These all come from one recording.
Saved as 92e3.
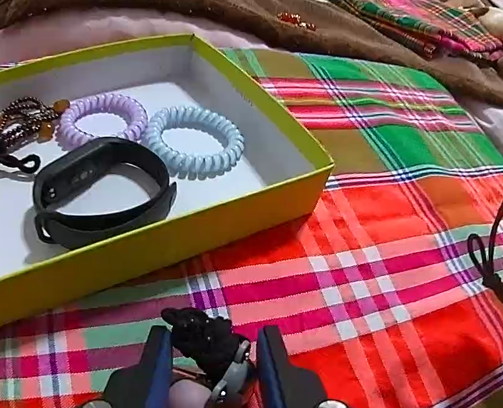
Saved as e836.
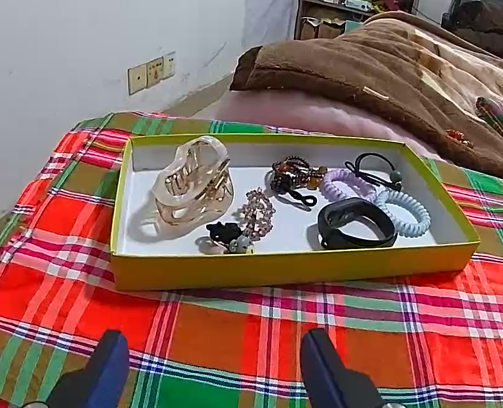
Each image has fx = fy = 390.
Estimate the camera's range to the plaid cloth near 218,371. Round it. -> 20 cm
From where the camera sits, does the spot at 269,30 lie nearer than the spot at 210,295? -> no
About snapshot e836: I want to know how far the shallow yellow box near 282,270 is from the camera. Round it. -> 24 cm
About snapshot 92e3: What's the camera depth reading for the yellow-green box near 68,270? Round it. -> 12 cm
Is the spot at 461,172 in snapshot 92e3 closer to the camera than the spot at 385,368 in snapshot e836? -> no
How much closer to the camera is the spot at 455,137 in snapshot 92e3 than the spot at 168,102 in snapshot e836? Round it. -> 109 cm
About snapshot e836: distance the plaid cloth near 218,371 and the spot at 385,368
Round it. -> 10 cm
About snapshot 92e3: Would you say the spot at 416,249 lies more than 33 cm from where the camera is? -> no
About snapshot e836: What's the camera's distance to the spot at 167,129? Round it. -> 40 cm
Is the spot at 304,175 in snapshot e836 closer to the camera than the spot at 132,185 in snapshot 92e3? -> no
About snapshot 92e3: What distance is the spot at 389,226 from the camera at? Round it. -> 20 cm
